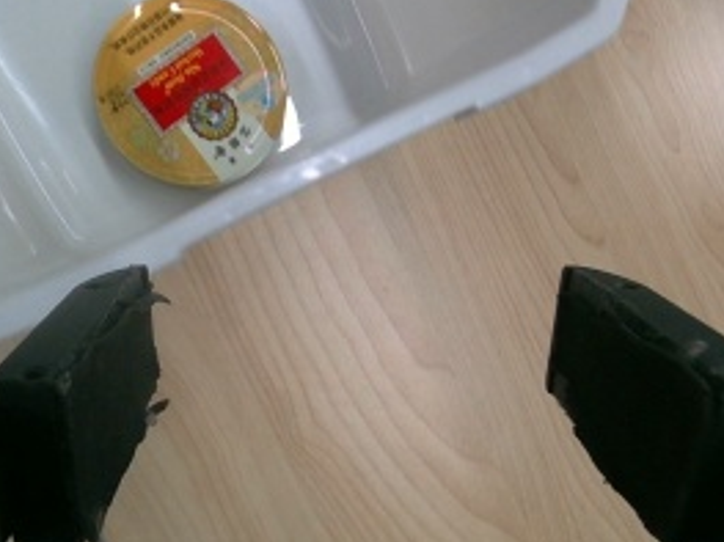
<question>Does the gap between the lens and the tin exceed 14 in? Return JSON.</question>
<answer>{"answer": false}</answer>
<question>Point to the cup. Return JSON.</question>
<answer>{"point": null}</answer>
